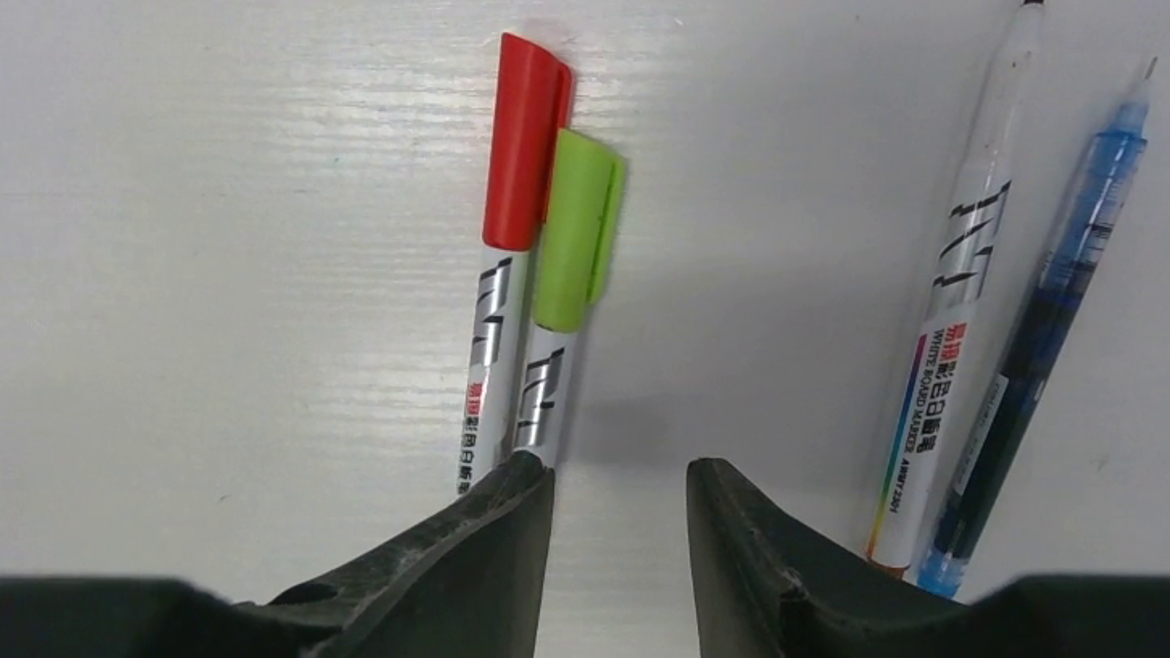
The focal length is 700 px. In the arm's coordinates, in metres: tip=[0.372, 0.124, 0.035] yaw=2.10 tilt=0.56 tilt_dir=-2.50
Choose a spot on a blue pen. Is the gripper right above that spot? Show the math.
Blue pen: at (1101, 184)
Spot straight below the gripper: (624, 430)
Error right in the image ≈ 0.097 m
Error up in the image ≈ 0.059 m
Image right, in the arm's axes = (cos(yaw), sin(yaw)) = (cos(2.10), sin(2.10)) = (-0.505, 0.863)
Image up, in the arm's axes = (-sin(yaw), cos(yaw)) = (-0.863, -0.505)
Move = error right · image right + error up · image up = 0.097 · (-0.505, 0.863) + 0.059 · (-0.863, -0.505) = (-0.100, 0.054) m
Target = tip + move = (0.372, 0.124) + (-0.100, 0.054) = (0.272, 0.178) m
Distance to move = √((-0.100)² + 0.054²) = 0.114 m
Lined up (within 0.02 m)? 0.114 ≥ 0.02, so no
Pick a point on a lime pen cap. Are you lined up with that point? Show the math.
Lime pen cap: at (584, 200)
Spot straight below the gripper: (624, 430)
Error right in the image ≈ -0.008 m
Error up in the image ≈ 0.054 m
Image right, in the arm's axes = (cos(yaw), sin(yaw)) = (cos(2.10), sin(2.10)) = (-0.505, 0.863)
Image up, in the arm's axes = (-sin(yaw), cos(yaw)) = (-0.863, -0.505)
Move = error right · image right + error up · image up = -0.008 · (-0.505, 0.863) + 0.054 · (-0.863, -0.505) = (-0.043, -0.034) m
Target = tip + move = (0.372, 0.124) + (-0.043, -0.034) = (0.329, 0.090) m
Distance to move = √((-0.043)² + (-0.034)²) = 0.055 m
Lined up (within 0.02 m)? 0.055 ≥ 0.02, so no
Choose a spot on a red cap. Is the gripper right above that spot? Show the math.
Red cap: at (535, 76)
Spot straight below the gripper: (624, 430)
Error right in the image ≈ -0.017 m
Error up in the image ≈ 0.078 m
Image right, in the arm's axes = (cos(yaw), sin(yaw)) = (cos(2.10), sin(2.10)) = (-0.505, 0.863)
Image up, in the arm's axes = (-sin(yaw), cos(yaw)) = (-0.863, -0.505)
Move = error right · image right + error up · image up = -0.017 · (-0.505, 0.863) + 0.078 · (-0.863, -0.505) = (-0.059, -0.054) m
Target = tip + move = (0.372, 0.124) + (-0.059, -0.054) = (0.313, 0.070) m
Distance to move = √((-0.059)² + (-0.054)²) = 0.080 m
Lined up (within 0.02 m)? 0.080 ≥ 0.02, so no
